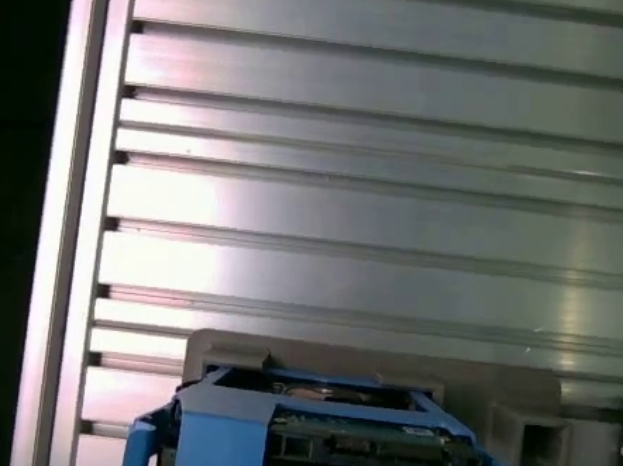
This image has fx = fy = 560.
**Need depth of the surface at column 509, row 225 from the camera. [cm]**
32.8

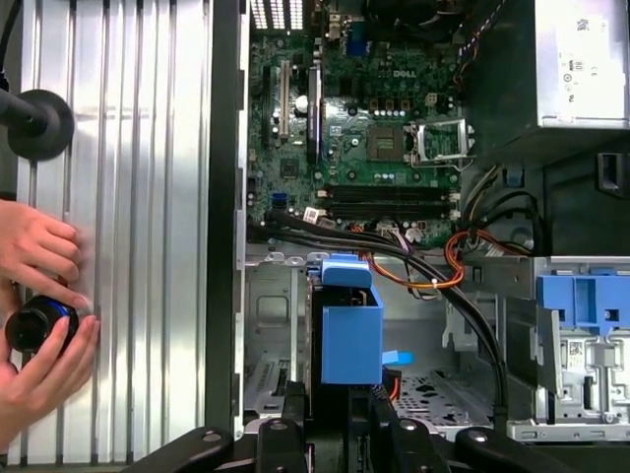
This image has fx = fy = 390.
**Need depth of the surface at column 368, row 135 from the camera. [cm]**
44.7

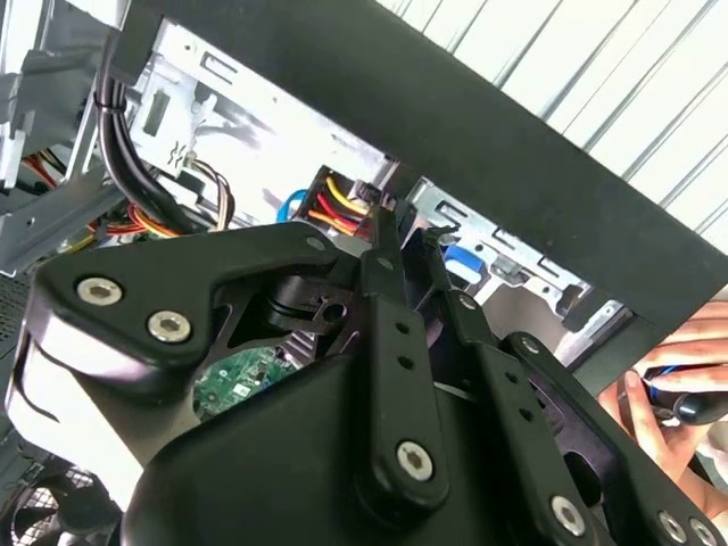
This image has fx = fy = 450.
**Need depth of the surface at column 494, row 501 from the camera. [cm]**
7.2

